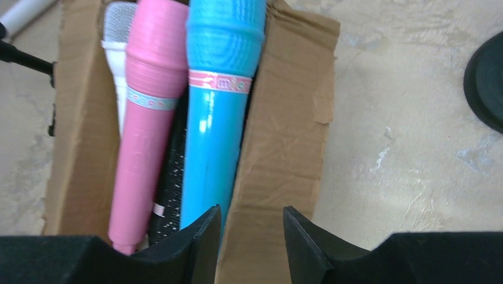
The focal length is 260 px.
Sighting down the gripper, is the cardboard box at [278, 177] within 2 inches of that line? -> yes
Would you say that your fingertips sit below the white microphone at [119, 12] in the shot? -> yes
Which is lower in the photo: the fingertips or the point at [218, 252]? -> the point at [218, 252]
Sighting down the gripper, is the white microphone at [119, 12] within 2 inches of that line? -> no
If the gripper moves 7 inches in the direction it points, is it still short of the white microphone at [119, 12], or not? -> no
